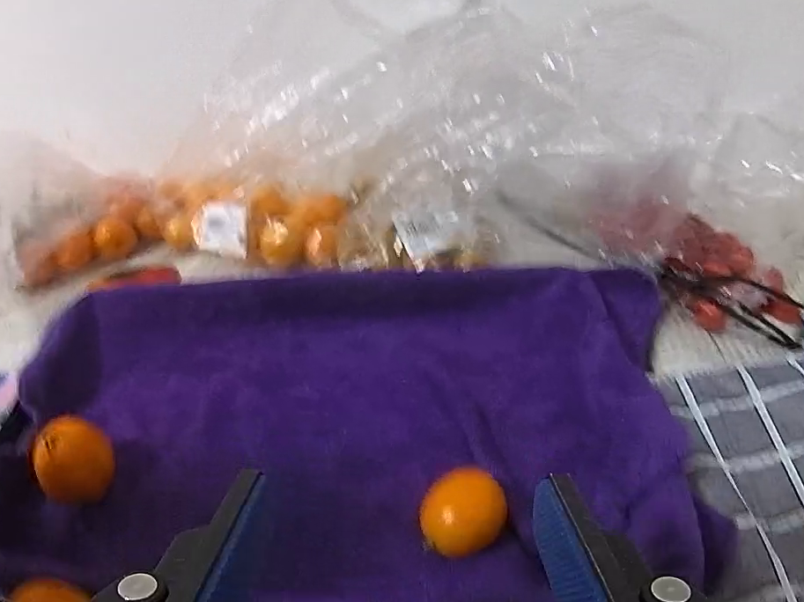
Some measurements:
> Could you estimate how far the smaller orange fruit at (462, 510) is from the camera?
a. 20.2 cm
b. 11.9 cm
a. 20.2 cm
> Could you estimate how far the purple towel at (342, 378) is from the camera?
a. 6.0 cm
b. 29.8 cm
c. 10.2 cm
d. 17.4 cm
b. 29.8 cm
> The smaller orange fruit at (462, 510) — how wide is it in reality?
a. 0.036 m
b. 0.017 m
a. 0.036 m
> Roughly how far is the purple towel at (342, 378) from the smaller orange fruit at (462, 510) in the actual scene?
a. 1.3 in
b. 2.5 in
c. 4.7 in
c. 4.7 in
